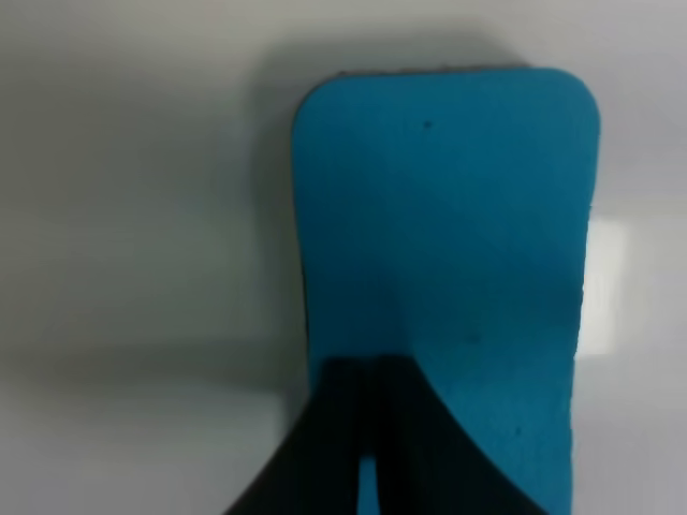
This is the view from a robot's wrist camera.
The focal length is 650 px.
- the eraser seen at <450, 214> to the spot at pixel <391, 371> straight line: 1.1 inches
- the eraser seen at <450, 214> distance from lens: 4.3 inches
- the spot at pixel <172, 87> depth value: 4.3 inches
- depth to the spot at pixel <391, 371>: 4.3 inches
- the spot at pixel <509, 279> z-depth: 4.4 inches
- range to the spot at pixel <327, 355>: 4.5 inches
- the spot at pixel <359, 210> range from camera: 4.2 inches
